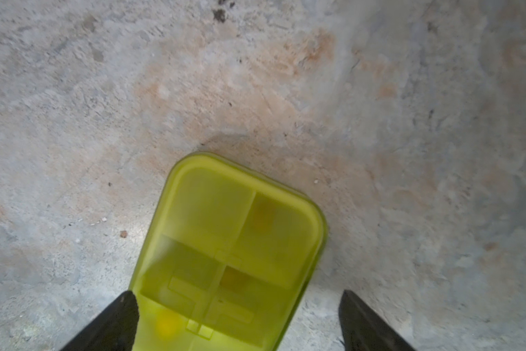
How far apart are the fingertips and the green lid at pixel (236, 238)?
Options: 2 cm | 5 cm | 10 cm

2 cm

